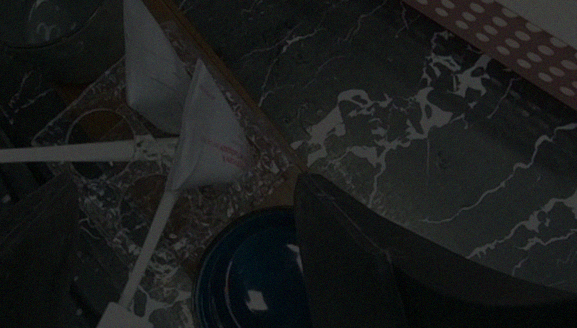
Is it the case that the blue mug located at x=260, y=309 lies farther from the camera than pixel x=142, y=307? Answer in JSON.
{"estimate": false}
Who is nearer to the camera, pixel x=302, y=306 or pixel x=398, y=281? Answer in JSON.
{"estimate": "pixel x=398, y=281"}
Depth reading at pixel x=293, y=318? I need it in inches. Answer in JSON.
{"estimate_in": 13.8}
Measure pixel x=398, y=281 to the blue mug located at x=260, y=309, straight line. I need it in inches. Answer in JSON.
{"estimate_in": 9.8}
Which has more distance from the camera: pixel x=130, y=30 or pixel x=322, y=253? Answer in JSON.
{"estimate": "pixel x=130, y=30"}
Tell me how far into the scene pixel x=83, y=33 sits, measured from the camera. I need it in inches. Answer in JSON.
{"estimate_in": 11.2}
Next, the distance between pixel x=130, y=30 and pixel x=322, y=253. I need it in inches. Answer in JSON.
{"estimate_in": 4.6}
